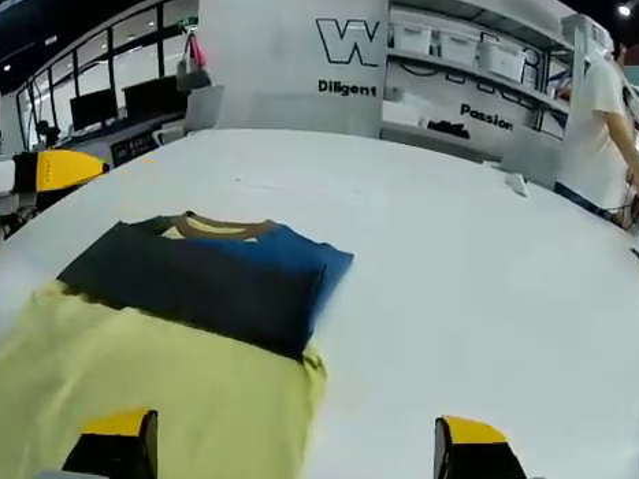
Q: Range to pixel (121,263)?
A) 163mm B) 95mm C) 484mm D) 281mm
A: D)
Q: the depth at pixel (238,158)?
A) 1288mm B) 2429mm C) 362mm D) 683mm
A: D)
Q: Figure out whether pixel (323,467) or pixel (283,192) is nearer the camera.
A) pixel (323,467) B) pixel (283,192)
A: A)
